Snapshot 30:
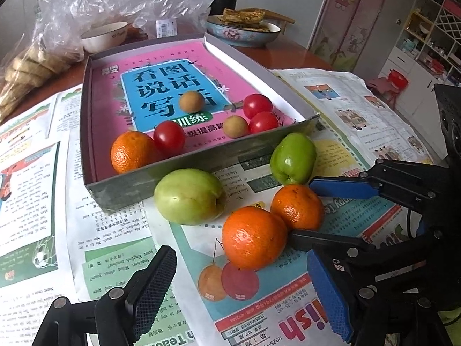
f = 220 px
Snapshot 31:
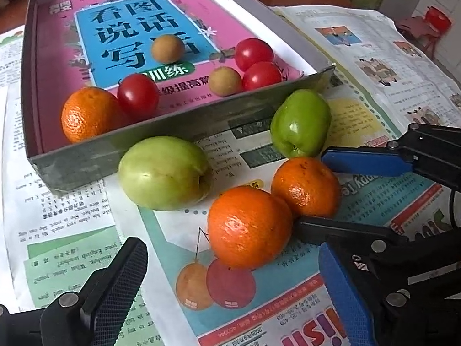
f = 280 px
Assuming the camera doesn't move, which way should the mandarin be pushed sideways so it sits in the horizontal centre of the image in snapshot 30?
right
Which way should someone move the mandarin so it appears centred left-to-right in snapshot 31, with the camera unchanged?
right
